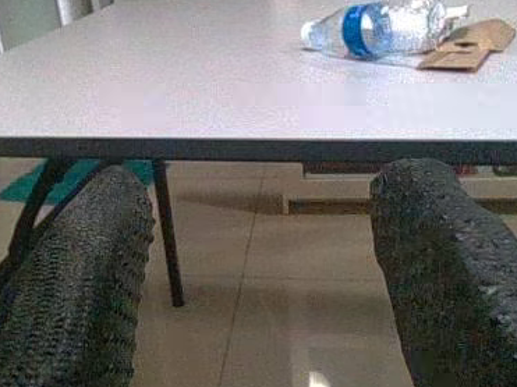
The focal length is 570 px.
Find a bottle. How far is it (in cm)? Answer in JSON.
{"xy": [372, 31], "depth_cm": 52.5}
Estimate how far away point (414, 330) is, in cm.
8.3
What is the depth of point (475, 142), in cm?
38.1
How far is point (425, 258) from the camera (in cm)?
7.9
